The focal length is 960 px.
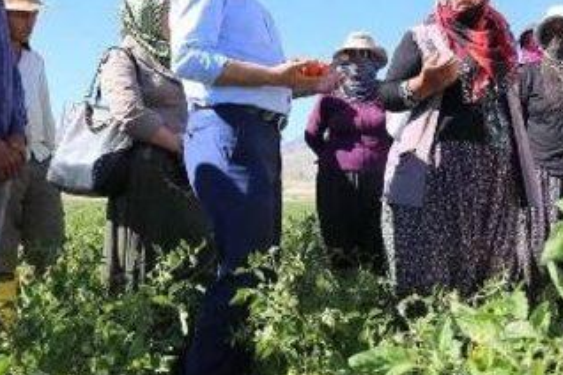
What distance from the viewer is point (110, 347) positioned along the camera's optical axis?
276cm

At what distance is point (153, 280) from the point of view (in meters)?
3.22

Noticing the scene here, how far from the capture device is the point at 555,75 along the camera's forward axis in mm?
4355

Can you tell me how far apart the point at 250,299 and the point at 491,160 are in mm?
1201

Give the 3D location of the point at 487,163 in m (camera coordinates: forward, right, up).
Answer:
(3.67, 0.80, 0.09)

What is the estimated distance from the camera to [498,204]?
3704 millimetres

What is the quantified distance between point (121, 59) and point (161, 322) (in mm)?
1025

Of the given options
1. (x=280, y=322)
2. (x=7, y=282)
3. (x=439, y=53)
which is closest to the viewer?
(x=280, y=322)

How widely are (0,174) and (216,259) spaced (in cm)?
80

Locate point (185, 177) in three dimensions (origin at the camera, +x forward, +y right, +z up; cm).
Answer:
(375, -38, 4)

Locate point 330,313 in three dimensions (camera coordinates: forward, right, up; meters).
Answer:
(2.79, 0.14, -0.37)

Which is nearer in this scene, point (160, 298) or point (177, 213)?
point (160, 298)

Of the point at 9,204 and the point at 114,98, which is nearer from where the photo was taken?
the point at 114,98

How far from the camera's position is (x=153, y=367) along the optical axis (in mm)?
2766

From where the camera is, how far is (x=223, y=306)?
306 cm

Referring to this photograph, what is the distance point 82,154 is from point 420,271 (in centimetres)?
135

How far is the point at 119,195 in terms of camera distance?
3.78 metres

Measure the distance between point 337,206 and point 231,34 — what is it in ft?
5.66

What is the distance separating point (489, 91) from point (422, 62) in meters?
0.28

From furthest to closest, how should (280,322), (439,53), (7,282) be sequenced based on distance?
(7,282), (439,53), (280,322)

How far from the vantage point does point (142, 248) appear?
373 cm

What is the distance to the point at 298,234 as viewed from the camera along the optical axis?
17.9ft
